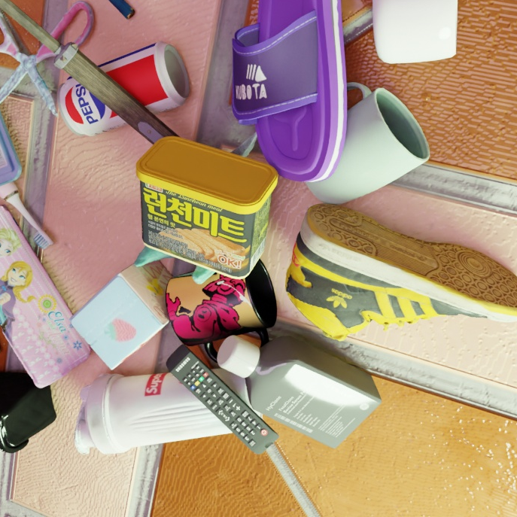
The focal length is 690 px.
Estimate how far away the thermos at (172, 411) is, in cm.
82.5
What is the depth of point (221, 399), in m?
0.745
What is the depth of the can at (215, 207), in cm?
69.8
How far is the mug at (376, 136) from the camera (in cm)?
68.0
